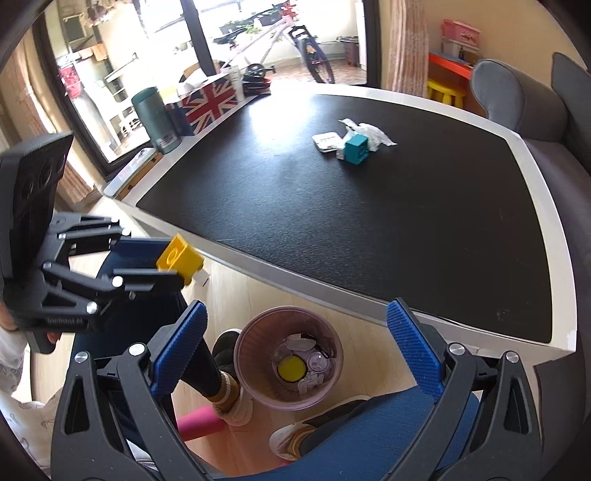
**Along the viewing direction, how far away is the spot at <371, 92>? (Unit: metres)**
0.457m.

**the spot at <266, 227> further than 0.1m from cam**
Yes.

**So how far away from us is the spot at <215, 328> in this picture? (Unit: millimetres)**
660mm.

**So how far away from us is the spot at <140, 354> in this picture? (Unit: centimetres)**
6.2cm.

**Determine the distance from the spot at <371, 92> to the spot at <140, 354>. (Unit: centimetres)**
62.0cm.

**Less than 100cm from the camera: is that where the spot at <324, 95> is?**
Yes.

